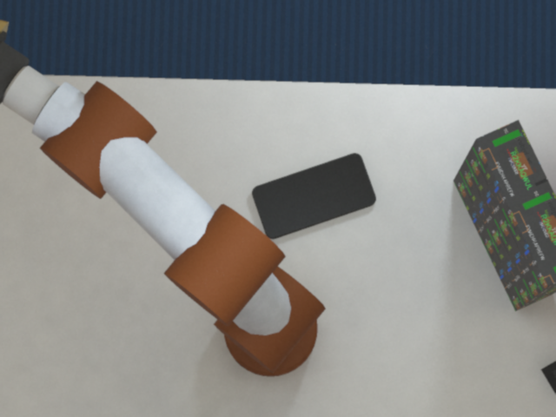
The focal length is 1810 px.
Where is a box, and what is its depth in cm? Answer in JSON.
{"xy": [512, 212], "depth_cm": 215.9}
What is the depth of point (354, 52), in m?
3.215
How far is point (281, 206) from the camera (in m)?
2.454
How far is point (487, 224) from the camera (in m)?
2.353
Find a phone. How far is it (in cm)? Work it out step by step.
Location: (314, 195)
Endpoints: (259, 214), (368, 177)
Apparent span = √((368 - 259)² + (214 - 177)²) = 115 px
Actual span ≈ 15.7 cm
Depth = focal length · actual span / apparent span = 1810 · 15.7 / 115 = 247.1 cm
